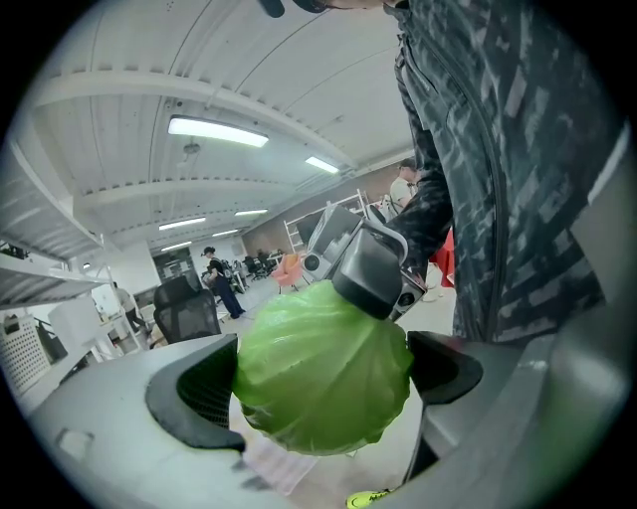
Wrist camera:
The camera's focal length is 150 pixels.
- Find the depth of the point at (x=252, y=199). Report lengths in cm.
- I'd say 439.7 centimetres.
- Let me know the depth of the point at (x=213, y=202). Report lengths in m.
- It's roughly 3.511 metres from the lens.
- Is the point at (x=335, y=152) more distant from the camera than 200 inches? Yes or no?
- No
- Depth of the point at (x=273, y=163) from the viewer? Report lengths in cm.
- It's roughly 288.6 centimetres from the lens.
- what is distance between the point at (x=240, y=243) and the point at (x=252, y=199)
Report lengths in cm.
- About 193.4 centimetres apart.
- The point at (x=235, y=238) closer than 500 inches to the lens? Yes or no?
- Yes
